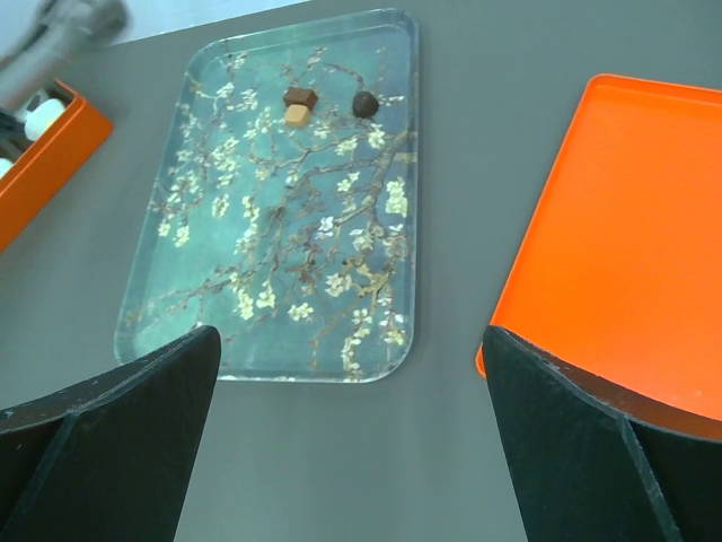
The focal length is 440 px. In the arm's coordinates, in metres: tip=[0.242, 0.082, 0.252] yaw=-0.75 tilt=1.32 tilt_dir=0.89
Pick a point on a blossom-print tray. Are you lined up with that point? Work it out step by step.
Blossom-print tray: at (279, 234)
Going straight down, the gripper lands at: (428, 421)
Gap right in the picture ≈ -0.143 m
Gap up in the picture ≈ 0.190 m
Picture right, in the arm's axes = (cos(yaw), sin(yaw)) = (cos(-0.75), sin(-0.75)) = (0.732, -0.682)
Picture up, in the arm's axes = (-sin(yaw), cos(yaw)) = (0.682, 0.732)
Move = gap right × picture right + gap up × picture up = -0.143 × (0.732, -0.682) + 0.190 × (0.682, 0.732) = (0.025, 0.237) m
Target = tip + move = (0.242, 0.082) + (0.025, 0.237) = (0.267, 0.319) m
Distance to move = √(0.025² + 0.237²) = 0.238 m
Lined up (within 0.02 m)? 0.238 ≥ 0.02, so no
